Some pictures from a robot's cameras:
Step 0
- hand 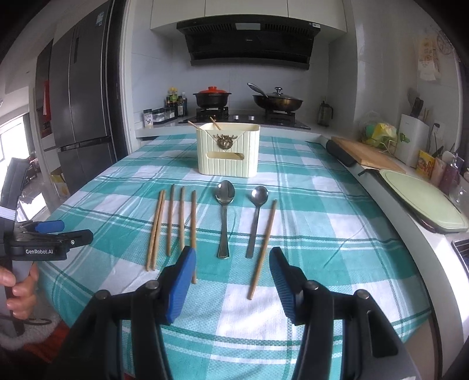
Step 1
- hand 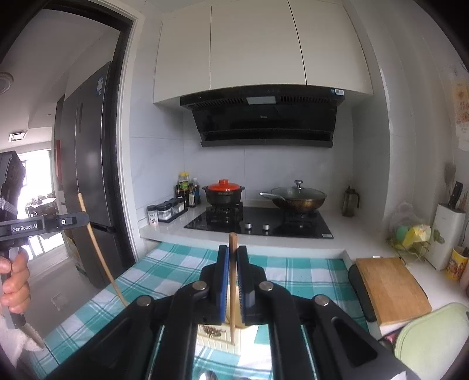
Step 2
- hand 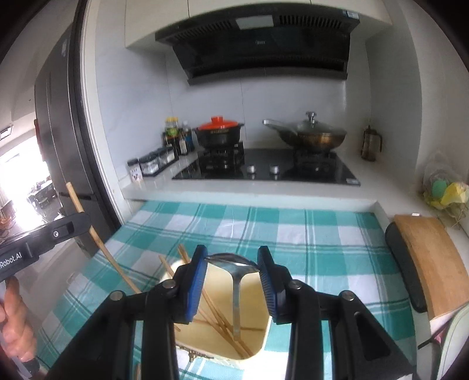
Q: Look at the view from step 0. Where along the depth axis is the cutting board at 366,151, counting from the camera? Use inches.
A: 20.5 inches.
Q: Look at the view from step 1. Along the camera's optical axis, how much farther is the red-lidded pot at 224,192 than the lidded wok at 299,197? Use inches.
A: 5.6 inches.
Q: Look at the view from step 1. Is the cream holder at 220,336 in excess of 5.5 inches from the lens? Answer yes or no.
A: Yes.
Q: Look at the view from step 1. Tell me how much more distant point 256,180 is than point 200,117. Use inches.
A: 8.5 inches.
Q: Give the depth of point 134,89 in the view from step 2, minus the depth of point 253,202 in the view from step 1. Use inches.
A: -23.6 inches.
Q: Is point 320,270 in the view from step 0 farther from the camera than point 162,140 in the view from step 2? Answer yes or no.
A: No.
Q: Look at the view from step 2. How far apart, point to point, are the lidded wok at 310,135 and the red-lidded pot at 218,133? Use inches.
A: 15.1 inches.
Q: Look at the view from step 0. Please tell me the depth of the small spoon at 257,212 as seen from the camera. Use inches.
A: 13.6 inches.
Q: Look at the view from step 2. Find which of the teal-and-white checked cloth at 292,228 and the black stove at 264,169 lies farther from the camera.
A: The black stove.
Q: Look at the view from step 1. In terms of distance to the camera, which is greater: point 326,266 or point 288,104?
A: Point 288,104.
